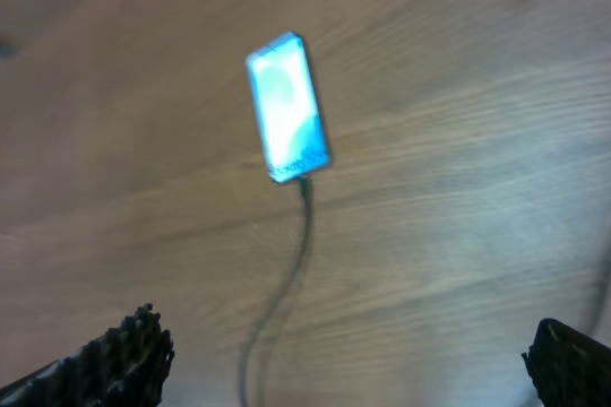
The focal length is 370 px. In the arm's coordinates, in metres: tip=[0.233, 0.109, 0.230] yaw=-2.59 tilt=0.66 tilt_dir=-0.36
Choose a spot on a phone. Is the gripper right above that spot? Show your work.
Phone: pixel (281, 77)
Spot straight below the gripper: (479, 265)
Offset right in the image ≈ -0.209 m
Offset up in the image ≈ 0.200 m
Image right, in the arm's axes = (cos(yaw), sin(yaw)) = (cos(-2.59), sin(-2.59)) = (-0.852, -0.524)
Image up, in the arm's axes = (-sin(yaw), cos(yaw)) = (0.524, -0.852)
Move = offset right * image right + offset up * image up = -0.209 * (-0.852, -0.524) + 0.200 * (0.524, -0.852) = (0.283, -0.061) m
Target = tip + move = (0.233, 0.109) + (0.283, -0.061) = (0.516, 0.048) m
Distance to move = sqrt(0.283^2 + (-0.061)^2) = 0.289 m
Lined up (within 0.02 m)? 0.289 >= 0.02, so no
